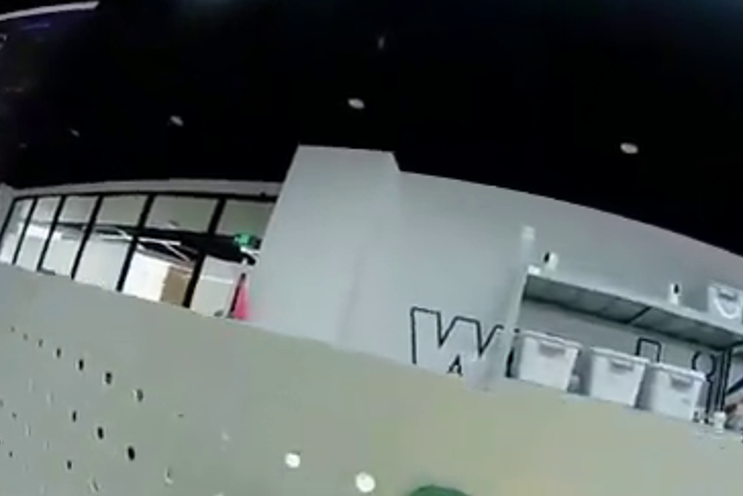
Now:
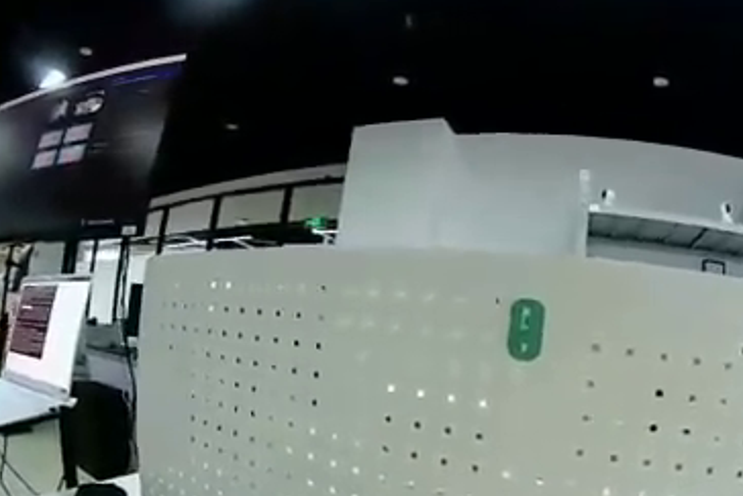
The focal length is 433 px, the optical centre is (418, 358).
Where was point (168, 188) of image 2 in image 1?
[99, 175]
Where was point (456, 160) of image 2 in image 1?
[396, 199]
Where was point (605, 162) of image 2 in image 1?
[551, 223]
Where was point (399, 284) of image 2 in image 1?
[181, 393]
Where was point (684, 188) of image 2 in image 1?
[631, 262]
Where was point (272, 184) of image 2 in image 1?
[207, 192]
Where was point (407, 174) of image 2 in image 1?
[342, 204]
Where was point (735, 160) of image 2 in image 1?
[689, 240]
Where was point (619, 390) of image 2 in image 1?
out of view
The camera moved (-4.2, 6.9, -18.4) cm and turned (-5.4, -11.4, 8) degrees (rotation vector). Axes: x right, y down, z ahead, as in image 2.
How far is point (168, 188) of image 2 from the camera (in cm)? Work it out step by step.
Same point in image 1: (99, 175)
Lens distortion: too large to triangulate
Estimated depth ≈ 440.6 cm
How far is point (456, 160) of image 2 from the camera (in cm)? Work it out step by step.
Same point in image 1: (396, 199)
Lens distortion: too large to triangulate
Estimated depth ≈ 278.2 cm
